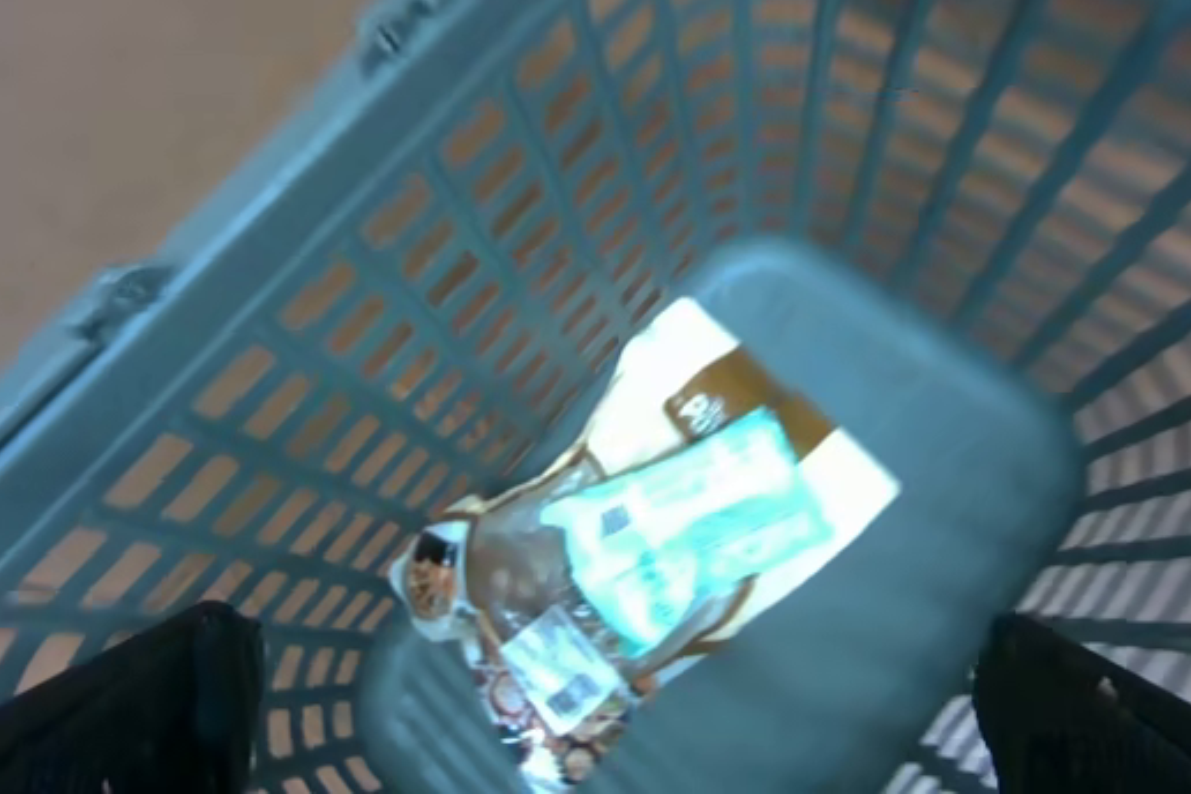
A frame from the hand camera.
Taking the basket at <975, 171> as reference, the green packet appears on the left side in the photo.
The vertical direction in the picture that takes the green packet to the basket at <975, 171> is up.
